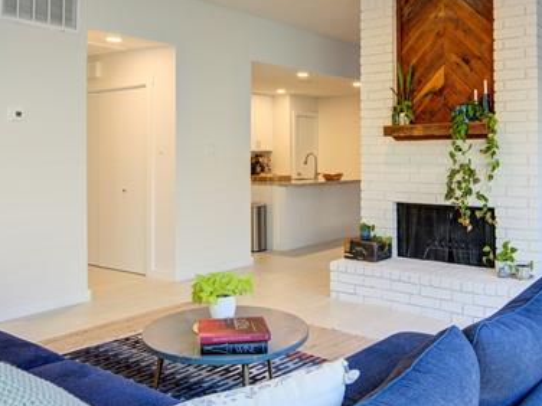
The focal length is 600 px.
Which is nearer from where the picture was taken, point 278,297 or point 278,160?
point 278,297

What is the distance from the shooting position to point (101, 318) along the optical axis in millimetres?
4695

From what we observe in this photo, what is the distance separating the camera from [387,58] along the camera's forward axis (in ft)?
16.9

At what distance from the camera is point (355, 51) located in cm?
803

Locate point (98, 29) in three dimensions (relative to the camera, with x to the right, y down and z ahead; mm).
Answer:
(-1481, -1527, 5128)

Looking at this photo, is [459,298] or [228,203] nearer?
[459,298]

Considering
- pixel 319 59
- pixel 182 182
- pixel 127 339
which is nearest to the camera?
pixel 127 339

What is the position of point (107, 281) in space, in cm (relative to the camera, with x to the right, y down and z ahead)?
(-156, 72, 598)

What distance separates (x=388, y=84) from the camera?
16.9 feet

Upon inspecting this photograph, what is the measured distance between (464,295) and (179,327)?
2.36m

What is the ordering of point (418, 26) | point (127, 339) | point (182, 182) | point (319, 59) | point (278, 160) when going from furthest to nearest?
point (278, 160), point (319, 59), point (182, 182), point (418, 26), point (127, 339)

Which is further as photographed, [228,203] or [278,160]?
[278,160]

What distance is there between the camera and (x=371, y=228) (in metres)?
5.36

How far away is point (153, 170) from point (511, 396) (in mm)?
4816

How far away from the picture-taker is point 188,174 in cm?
591

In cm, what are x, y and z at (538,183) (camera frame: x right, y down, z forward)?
(202, -16, 443)

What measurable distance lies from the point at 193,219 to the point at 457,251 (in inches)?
100

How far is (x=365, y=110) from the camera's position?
530 cm

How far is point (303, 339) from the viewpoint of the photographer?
288 cm

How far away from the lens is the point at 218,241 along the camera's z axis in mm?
6313

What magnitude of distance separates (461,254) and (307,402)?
3878 mm

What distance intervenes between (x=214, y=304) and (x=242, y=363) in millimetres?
552

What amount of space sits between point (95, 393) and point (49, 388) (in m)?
1.08
